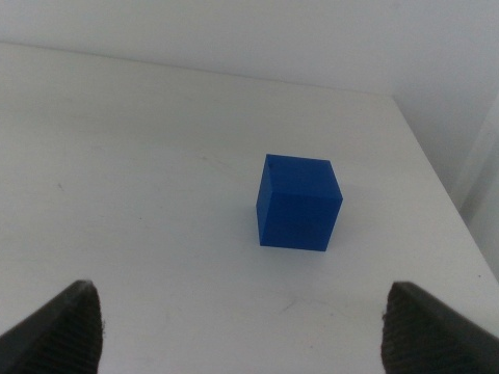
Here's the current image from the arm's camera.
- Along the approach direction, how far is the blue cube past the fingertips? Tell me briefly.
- Around 20.6 cm forward.
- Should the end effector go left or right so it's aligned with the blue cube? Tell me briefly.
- Going by the photo, right.
